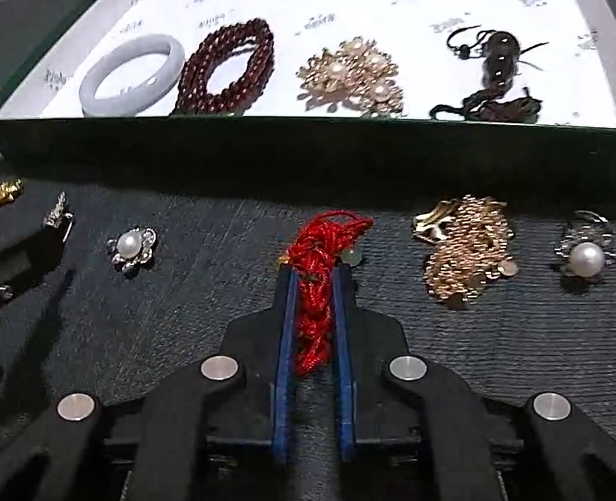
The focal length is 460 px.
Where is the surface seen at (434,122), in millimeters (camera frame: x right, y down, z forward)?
(38, -38, 131)

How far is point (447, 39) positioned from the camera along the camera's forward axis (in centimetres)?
20.4

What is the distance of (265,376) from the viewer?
0.081 metres

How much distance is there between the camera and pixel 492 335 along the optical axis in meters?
0.132

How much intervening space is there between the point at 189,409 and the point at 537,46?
21.6 cm

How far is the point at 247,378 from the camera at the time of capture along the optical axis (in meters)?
0.081

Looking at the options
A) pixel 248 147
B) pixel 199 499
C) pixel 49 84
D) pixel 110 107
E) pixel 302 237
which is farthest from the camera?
pixel 49 84

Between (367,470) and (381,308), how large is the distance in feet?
0.170

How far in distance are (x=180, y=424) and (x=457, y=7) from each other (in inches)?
9.55

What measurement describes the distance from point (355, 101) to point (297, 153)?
53mm

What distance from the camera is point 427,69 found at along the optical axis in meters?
0.196

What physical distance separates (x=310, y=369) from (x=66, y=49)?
271 mm

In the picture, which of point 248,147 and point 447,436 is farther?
point 248,147

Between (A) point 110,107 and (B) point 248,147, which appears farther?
(A) point 110,107

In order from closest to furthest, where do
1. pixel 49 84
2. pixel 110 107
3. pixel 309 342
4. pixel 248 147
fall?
pixel 309 342 → pixel 248 147 → pixel 110 107 → pixel 49 84

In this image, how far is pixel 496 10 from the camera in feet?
0.691

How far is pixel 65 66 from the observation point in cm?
26.4

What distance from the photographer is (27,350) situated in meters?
0.162

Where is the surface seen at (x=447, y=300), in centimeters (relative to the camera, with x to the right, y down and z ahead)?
(4.3, 1.7, 14.1)

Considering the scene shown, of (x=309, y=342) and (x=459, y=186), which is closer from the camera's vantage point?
(x=309, y=342)

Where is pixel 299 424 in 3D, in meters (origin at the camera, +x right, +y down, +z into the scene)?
(-0.003, 0.052, 0.131)

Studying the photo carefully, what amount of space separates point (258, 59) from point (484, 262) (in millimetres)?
148

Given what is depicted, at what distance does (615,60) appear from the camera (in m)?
0.158
